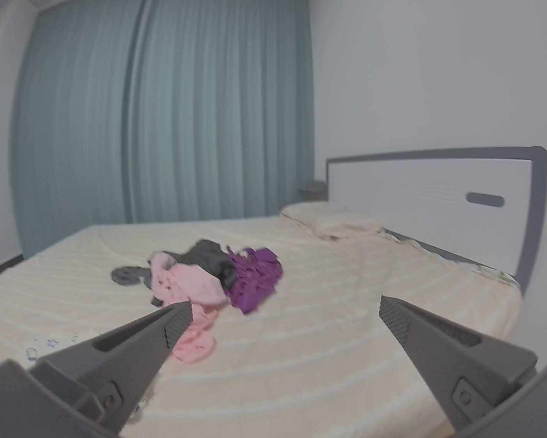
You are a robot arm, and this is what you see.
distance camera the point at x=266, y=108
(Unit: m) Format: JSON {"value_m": 1.70}
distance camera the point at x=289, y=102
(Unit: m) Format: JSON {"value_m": 1.76}
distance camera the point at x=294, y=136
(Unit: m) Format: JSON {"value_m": 1.86}
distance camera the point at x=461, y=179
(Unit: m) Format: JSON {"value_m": 0.58}
